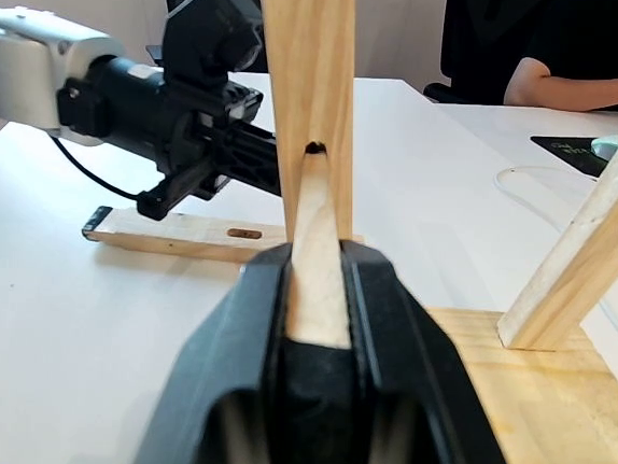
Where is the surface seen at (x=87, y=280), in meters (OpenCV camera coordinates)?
(-0.169, 0.037, 0.248)

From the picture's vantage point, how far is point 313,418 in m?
0.061

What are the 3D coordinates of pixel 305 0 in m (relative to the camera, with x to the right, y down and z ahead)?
(-0.001, -0.071, 0.103)

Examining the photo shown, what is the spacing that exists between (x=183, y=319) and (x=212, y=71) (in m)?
0.163

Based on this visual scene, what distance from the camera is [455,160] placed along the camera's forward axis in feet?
1.580

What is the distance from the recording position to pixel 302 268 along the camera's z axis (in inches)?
3.09

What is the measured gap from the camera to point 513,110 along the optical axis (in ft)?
2.429

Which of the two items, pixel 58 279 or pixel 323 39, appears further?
pixel 58 279

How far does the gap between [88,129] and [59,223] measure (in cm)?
16.8

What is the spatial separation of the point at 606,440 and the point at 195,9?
0.307m

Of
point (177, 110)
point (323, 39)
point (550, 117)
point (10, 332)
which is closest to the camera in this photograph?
point (323, 39)

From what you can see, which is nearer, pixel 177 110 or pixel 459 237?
pixel 177 110

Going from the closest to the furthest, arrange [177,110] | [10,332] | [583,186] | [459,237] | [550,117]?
[177,110] → [10,332] → [459,237] → [583,186] → [550,117]

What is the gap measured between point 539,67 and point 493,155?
1.542ft

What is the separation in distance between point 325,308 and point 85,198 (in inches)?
13.38

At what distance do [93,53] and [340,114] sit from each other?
0.142m

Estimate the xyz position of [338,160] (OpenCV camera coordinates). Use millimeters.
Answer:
(12, -28, 131)

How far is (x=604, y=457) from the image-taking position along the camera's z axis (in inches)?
6.80

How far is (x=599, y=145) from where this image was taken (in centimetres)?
57.0

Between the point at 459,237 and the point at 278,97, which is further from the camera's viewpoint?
the point at 459,237

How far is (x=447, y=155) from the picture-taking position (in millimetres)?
495

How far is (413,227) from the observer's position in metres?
0.345

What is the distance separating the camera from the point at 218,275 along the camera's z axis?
0.876 feet
